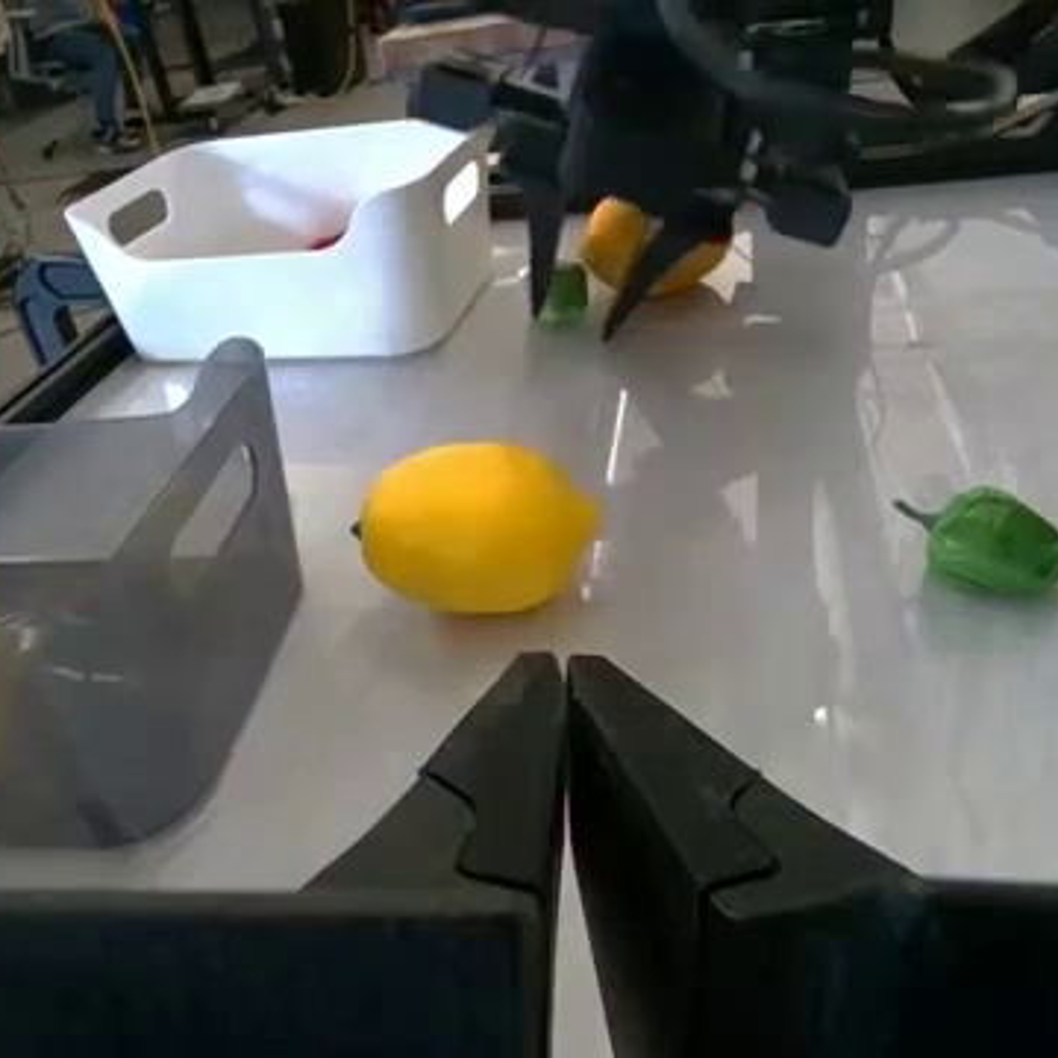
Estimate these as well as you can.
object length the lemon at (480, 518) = 69mm
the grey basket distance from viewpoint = 216mm
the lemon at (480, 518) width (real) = 48mm
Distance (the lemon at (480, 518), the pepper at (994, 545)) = 139mm
